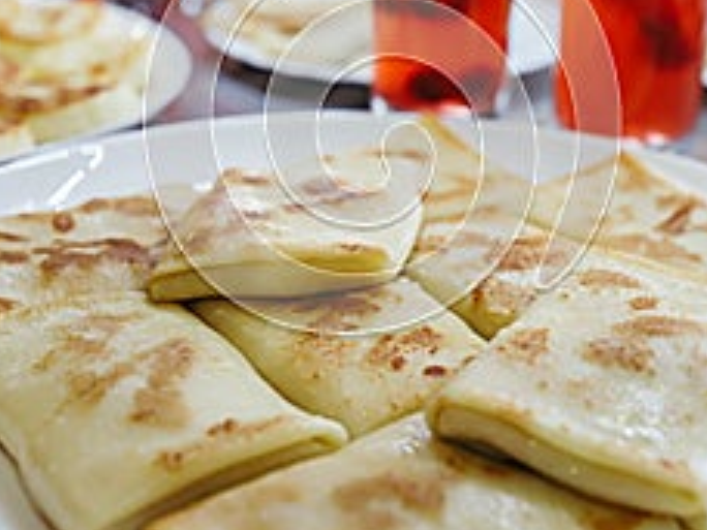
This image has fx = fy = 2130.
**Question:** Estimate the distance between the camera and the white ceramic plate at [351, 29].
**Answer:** The camera is 86.7 centimetres from the white ceramic plate at [351, 29].

